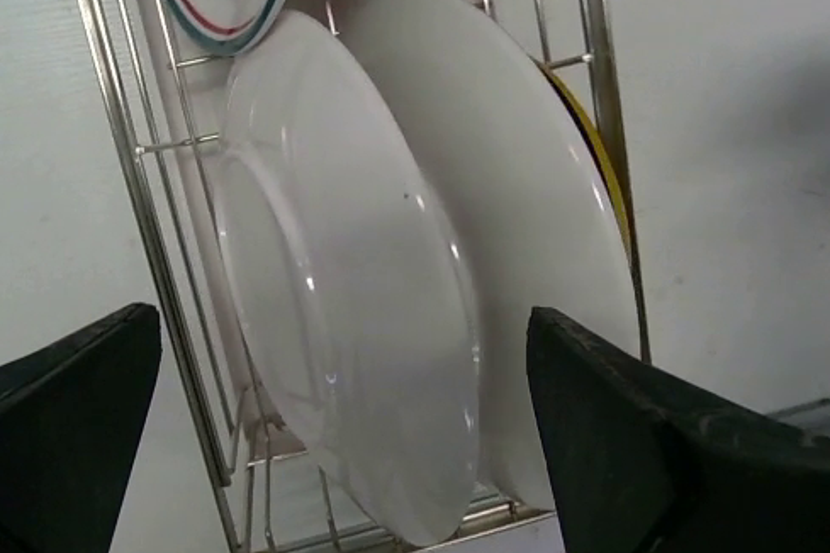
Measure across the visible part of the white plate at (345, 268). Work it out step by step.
Physical span ≈ 17.3 cm
Opposite edges: (266, 36), (435, 542)
Span in the image = √((435 - 266)² + (542 - 36)²) = 533 px
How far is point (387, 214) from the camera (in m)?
0.17
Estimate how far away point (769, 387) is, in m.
0.44
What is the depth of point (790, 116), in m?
0.41
